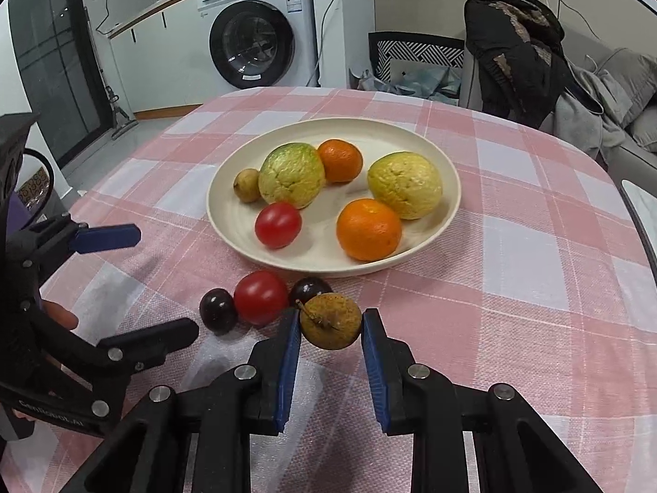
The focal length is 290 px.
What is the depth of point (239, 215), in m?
0.214
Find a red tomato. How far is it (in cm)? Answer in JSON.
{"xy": [261, 297], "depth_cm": 14.1}
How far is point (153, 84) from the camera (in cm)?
148.3
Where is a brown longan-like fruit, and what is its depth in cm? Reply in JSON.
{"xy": [331, 320], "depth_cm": 10.9}
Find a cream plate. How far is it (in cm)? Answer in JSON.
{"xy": [408, 136], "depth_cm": 24.6}
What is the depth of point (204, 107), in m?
0.431
